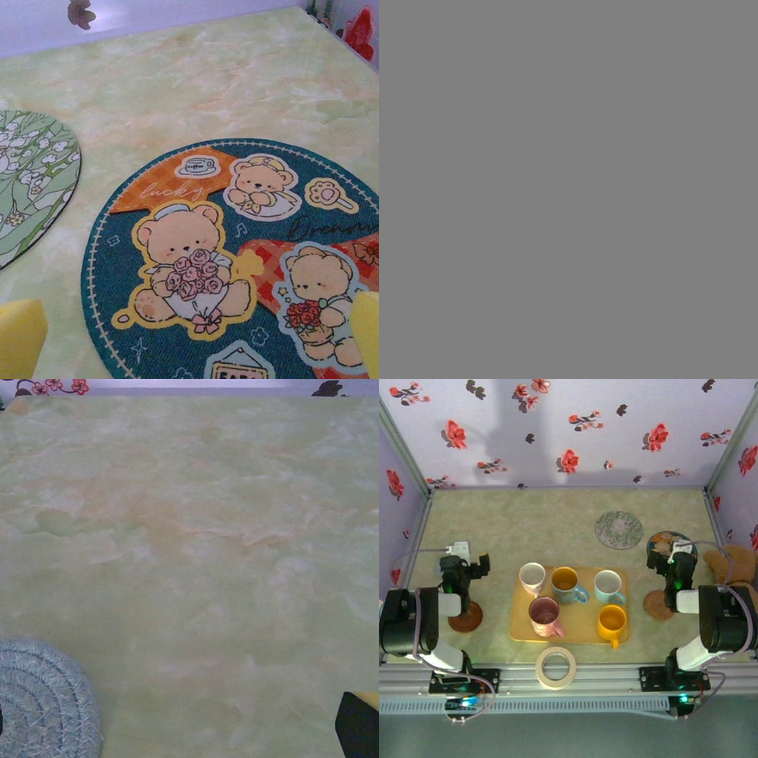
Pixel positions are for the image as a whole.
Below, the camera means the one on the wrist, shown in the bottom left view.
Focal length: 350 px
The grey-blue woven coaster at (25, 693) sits 0.101 m from the gripper's fingertips.
